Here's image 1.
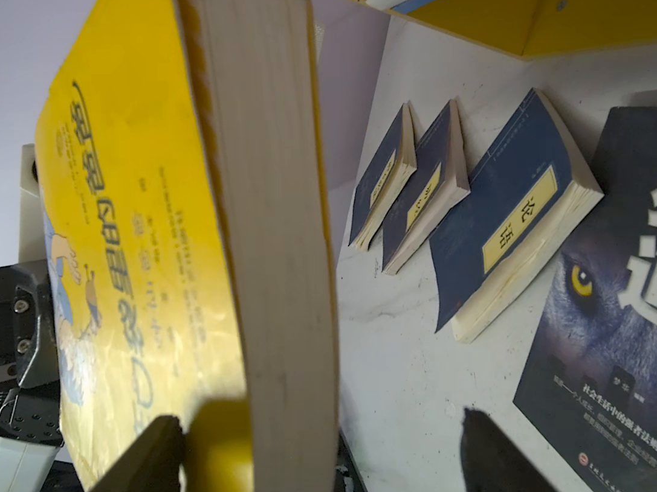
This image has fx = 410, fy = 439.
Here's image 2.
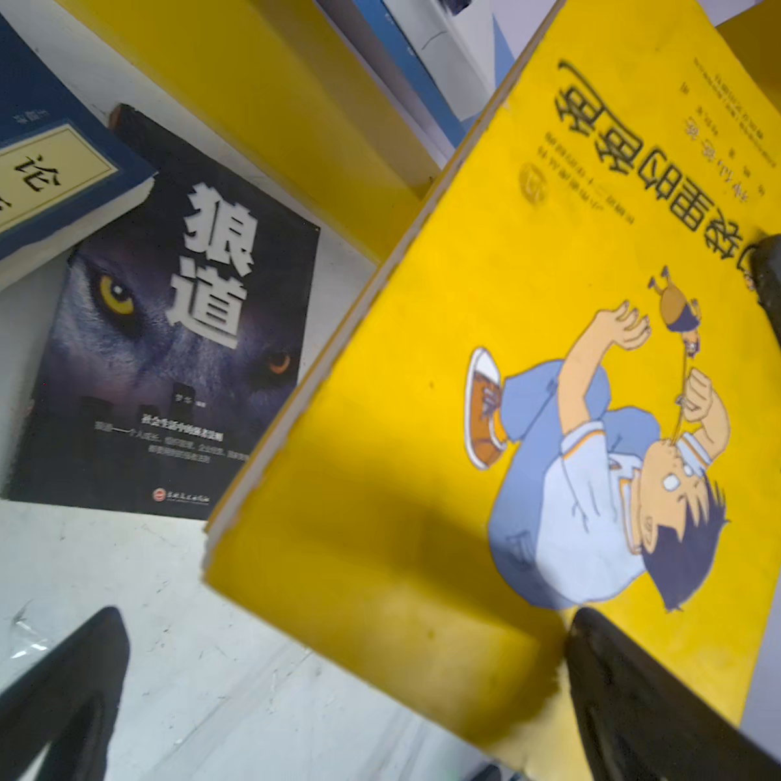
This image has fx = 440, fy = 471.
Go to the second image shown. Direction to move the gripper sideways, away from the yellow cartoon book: left.
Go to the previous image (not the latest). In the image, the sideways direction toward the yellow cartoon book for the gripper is left.
